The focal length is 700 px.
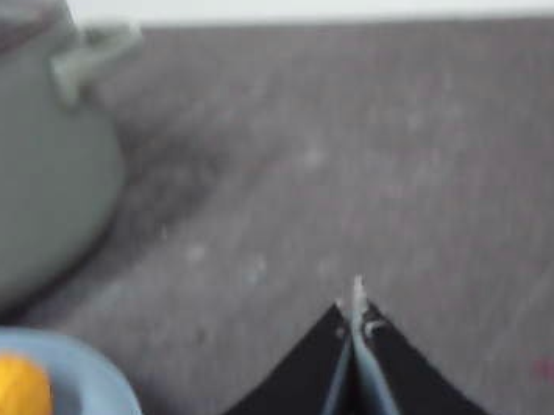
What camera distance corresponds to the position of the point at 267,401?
0.303ft

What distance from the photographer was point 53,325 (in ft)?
1.226

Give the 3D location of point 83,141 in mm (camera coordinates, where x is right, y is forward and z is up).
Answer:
(-100, 380, 35)

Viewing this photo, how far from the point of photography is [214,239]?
16.57 inches

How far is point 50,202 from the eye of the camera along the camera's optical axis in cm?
36.1

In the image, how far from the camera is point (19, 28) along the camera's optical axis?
1.138 feet

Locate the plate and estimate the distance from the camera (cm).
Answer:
(102, 397), 30.1 cm

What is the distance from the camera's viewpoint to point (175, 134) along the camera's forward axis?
56.0 cm

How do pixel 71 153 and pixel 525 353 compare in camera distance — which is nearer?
pixel 525 353

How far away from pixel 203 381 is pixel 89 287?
107mm

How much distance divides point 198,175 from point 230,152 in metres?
0.037

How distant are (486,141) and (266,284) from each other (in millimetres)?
199

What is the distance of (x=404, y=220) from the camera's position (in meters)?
0.405

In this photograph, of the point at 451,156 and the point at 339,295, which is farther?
the point at 451,156

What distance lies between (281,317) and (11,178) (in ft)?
0.464

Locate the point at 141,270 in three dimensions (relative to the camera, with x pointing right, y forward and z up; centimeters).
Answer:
(-7.5, 40.5, -3.5)

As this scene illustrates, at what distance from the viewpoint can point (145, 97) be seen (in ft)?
2.107

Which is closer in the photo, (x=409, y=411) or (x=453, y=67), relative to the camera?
(x=409, y=411)
